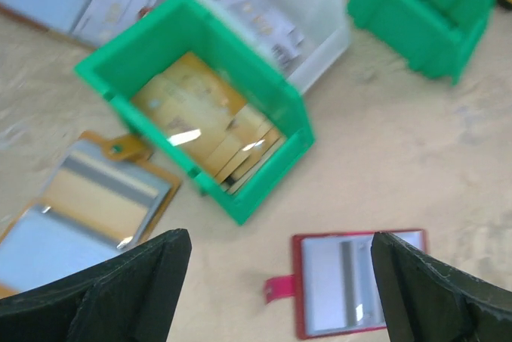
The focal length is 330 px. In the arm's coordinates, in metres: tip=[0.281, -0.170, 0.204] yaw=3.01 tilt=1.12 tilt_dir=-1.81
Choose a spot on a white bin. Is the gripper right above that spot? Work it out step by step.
White bin: at (317, 17)
Where the gripper would land: (245, 257)
Gap right in the picture ~ 0.062 m
Gap up in the picture ~ 0.259 m
Picture right, in the arm's axes = (cos(yaw), sin(yaw)) = (cos(3.01), sin(3.01)) = (-0.991, 0.131)
Picture up, in the arm's axes = (-sin(yaw), cos(yaw)) = (-0.131, -0.991)
Move = gap right * picture right + gap up * picture up = 0.062 * (-0.991, 0.131) + 0.259 * (-0.131, -0.991) = (-0.095, -0.249) m
Goal = tip + move = (0.281, -0.170) + (-0.095, -0.249) = (0.186, -0.419) m
Length of the move = sqrt((-0.095)**2 + (-0.249)**2) = 0.267 m
Lined up (within 0.02 m)? 0.267 >= 0.02, so no
